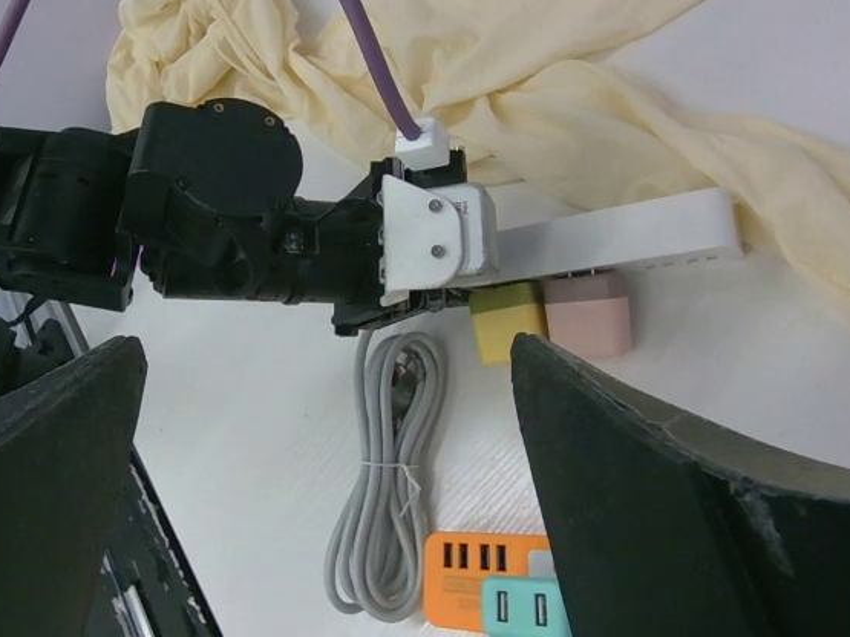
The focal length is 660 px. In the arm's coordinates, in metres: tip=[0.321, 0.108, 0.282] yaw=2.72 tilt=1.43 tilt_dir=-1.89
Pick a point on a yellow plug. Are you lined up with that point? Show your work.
Yellow plug: at (507, 311)
Where the gripper would land if lowered vertically: (627, 510)
Error right in the picture ≈ -0.036 m
Error up in the picture ≈ 0.110 m
Picture right, in the arm's axes = (cos(yaw), sin(yaw)) = (cos(2.72), sin(2.72)) = (-0.912, 0.409)
Picture up, in the arm's axes = (-sin(yaw), cos(yaw)) = (-0.409, -0.912)
Move = error right * picture right + error up * picture up = -0.036 * (-0.912, 0.409) + 0.110 * (-0.409, -0.912) = (-0.012, -0.115) m
Target = tip + move = (0.321, 0.108) + (-0.012, -0.115) = (0.309, -0.007) m
Length of the move = sqrt((-0.012)^2 + (-0.115)^2) = 0.116 m
Lined up (within 0.02 m)? 0.116 >= 0.02, so no
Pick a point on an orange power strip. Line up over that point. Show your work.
Orange power strip: at (466, 556)
Where the gripper would land if lowered vertically: (627, 510)
Error right in the picture ≈ -0.082 m
Error up in the picture ≈ -0.020 m
Picture right, in the arm's axes = (cos(yaw), sin(yaw)) = (cos(2.72), sin(2.72)) = (-0.912, 0.409)
Picture up, in the arm's axes = (-sin(yaw), cos(yaw)) = (-0.409, -0.912)
Move = error right * picture right + error up * picture up = -0.082 * (-0.912, 0.409) + (-0.020) * (-0.409, -0.912) = (0.083, -0.015) m
Target = tip + move = (0.321, 0.108) + (0.083, -0.015) = (0.404, 0.093) m
Length of the move = sqrt(0.083^2 + (-0.015)^2) = 0.084 m
Lined up to begin with (within 0.02 m)? 0.084 >= 0.02, so no
